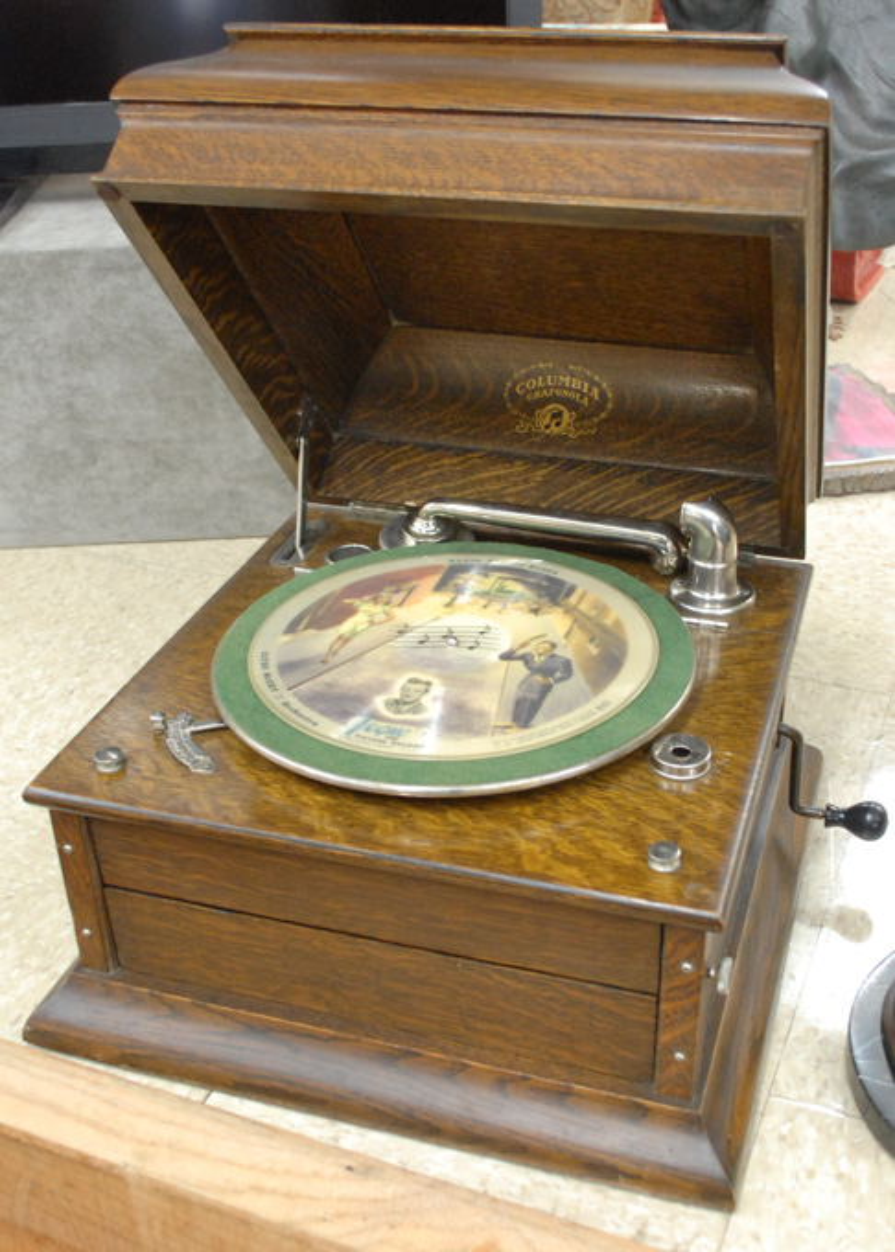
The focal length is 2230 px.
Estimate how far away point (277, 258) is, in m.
1.511
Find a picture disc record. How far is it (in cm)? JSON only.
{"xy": [452, 669], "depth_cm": 134.8}
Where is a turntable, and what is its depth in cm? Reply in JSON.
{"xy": [477, 597], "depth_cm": 142.6}
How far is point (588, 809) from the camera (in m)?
1.268
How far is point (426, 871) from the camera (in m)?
1.234
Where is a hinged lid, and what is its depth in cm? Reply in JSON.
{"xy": [503, 258], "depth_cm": 147.9}
